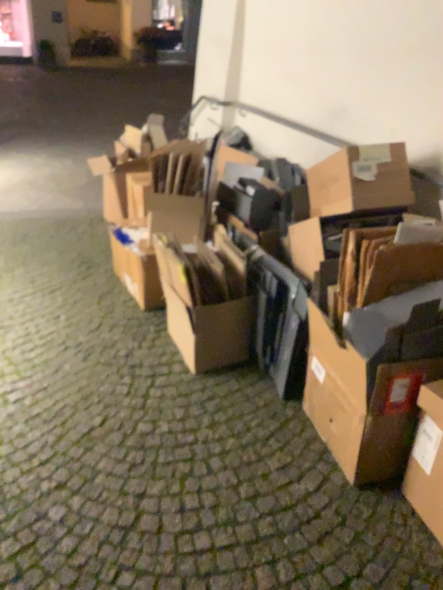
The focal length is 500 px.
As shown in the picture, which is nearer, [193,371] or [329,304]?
[329,304]

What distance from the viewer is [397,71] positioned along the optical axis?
2100 mm

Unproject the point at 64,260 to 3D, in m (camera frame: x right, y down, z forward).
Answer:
(-1.01, -0.18, 3.23)

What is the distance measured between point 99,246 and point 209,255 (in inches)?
61.9

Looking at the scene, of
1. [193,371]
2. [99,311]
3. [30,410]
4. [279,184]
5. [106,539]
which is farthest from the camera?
[99,311]

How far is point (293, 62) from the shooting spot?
291cm

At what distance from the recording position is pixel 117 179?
11.5 ft

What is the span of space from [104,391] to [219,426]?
1.68 feet

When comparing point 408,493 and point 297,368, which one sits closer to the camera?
point 408,493

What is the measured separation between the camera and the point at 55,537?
1.45 metres

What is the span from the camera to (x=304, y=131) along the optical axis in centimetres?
289

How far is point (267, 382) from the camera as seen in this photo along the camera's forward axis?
85.2 inches

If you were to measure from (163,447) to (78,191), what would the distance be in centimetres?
357

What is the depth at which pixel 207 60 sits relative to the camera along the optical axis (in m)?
3.87

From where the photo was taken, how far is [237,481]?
1.67 m

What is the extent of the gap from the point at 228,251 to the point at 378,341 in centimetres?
94

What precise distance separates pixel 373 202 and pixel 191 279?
0.77 meters

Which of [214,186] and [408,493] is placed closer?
[408,493]

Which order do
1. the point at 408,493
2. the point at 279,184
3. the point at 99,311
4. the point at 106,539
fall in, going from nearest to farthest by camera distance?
1. the point at 106,539
2. the point at 408,493
3. the point at 279,184
4. the point at 99,311

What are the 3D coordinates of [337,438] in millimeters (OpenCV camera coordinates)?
(403, 518, 1721)

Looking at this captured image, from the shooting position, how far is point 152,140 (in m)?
3.58

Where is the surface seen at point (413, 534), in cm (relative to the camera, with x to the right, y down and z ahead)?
(59, 75, 151)

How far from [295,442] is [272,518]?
352 millimetres
